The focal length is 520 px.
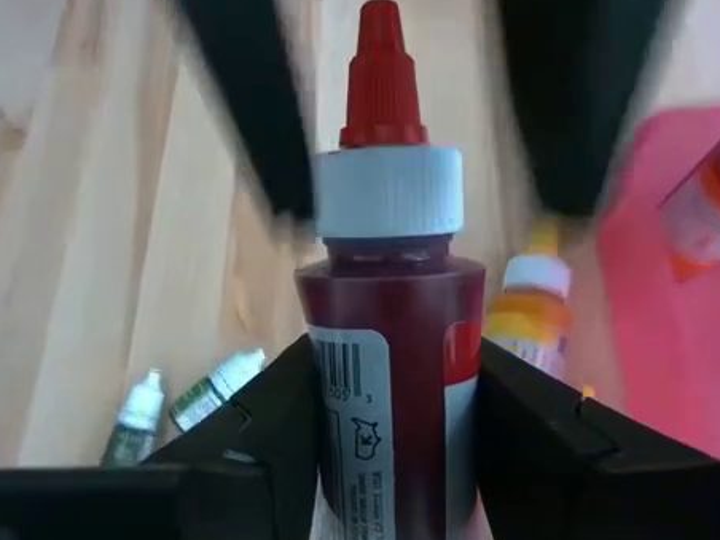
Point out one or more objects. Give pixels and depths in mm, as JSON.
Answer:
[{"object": "dark red bottle", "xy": [386, 348], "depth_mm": 76}]

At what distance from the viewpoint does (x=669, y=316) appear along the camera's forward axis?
0.23 meters

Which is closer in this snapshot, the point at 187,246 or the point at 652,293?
the point at 652,293

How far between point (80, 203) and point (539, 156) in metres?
0.28

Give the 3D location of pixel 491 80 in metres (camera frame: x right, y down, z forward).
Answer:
(0.073, -0.106, 0.291)

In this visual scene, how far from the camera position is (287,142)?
5.2cm

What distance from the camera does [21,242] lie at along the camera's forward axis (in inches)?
11.00

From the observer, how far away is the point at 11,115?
31.3 cm

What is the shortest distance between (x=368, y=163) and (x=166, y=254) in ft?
0.72

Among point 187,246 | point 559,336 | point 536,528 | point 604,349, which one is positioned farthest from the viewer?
point 187,246

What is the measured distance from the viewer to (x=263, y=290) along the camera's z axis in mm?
257

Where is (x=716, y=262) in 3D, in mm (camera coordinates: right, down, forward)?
(151, -3, 221)

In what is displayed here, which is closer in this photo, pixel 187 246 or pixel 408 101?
pixel 408 101

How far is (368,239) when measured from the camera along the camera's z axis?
0.08 m

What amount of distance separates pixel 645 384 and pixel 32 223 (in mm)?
320

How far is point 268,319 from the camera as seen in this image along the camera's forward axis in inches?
9.90

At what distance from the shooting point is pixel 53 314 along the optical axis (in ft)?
0.86

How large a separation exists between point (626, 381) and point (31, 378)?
27.9 cm
